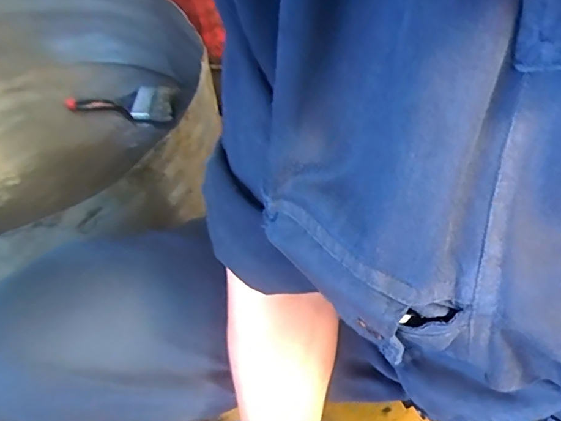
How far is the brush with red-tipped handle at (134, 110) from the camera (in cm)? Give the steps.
Endpoints: (64, 100), (174, 105)
Physical span ~ 18.8 cm
Span in the image = sqrt((174 - 64)**2 + (105 - 100)**2) = 110 px
Focal length ~ 480 px
Depth = focal length * physical span / span in the image = 480 * 18.8 / 110 = 82.0 cm
